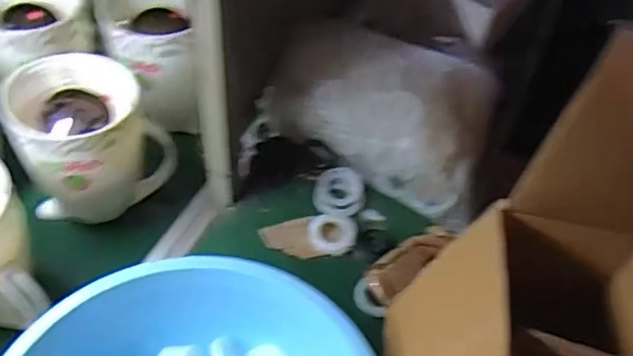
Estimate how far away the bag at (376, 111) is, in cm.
84.2
